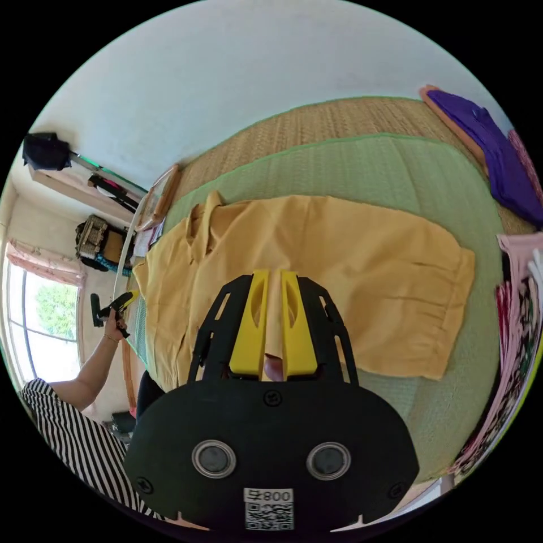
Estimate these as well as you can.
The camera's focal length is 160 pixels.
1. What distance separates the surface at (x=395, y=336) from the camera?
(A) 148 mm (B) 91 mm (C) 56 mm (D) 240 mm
A
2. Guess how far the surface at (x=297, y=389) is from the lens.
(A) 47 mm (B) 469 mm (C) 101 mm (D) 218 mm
A
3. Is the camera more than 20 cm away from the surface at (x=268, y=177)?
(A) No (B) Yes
B
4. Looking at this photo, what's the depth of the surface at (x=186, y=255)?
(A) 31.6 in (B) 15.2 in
B
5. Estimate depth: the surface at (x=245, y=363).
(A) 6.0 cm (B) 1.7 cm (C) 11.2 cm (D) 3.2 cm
A
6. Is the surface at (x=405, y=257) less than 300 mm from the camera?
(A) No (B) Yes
B
